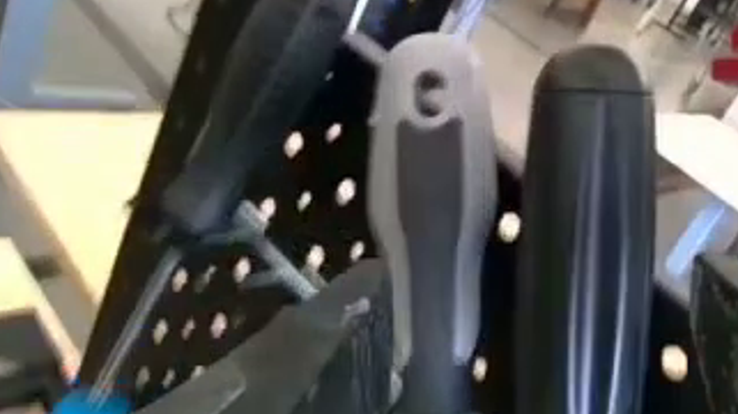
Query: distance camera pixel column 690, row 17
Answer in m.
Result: Approximately 4.391 m.
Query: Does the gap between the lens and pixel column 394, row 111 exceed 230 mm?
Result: No.
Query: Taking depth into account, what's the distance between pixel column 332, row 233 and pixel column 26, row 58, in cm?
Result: Approximately 215.2 cm.
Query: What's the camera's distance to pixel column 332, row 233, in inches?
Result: Approximately 9.1 in.
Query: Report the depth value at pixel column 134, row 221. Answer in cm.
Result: Approximately 29.8 cm.
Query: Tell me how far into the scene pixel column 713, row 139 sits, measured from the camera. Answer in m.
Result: Approximately 2.472 m.
